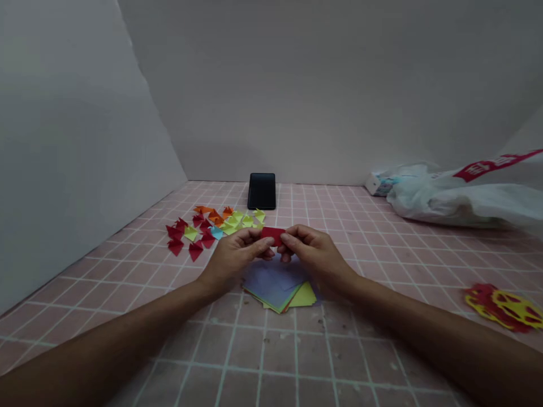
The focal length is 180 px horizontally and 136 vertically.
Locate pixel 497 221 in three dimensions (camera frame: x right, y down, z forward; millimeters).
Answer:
(510, 54, 411)

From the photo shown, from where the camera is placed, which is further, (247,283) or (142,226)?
(142,226)

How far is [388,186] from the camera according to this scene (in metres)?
0.522

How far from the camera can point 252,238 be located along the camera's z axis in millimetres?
282

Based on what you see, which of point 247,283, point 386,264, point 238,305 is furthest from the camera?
point 386,264

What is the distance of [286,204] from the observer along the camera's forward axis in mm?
502

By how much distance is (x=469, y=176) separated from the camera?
42.2cm

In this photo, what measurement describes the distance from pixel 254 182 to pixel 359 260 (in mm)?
371

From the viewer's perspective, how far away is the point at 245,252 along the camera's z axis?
24.1 cm

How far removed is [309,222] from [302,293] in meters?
0.217

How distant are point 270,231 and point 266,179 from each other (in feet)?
0.988

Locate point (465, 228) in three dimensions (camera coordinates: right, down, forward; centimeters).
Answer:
(45.8, 7.8, 42.9)

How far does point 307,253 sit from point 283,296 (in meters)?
0.106

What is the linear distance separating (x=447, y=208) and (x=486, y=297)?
0.731ft

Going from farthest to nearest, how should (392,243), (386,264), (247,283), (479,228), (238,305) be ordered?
(479,228)
(392,243)
(386,264)
(247,283)
(238,305)

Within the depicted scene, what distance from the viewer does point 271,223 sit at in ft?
1.400

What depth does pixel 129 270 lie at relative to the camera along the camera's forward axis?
0.303 meters

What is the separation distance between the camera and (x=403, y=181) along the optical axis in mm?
500

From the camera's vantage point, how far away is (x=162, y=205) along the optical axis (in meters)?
0.496

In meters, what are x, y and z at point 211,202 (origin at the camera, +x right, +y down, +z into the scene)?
(-0.179, -0.003, 0.518)

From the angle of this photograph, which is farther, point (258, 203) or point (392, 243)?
point (258, 203)

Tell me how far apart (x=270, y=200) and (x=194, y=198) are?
0.787ft

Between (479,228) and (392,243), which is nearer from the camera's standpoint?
(392,243)
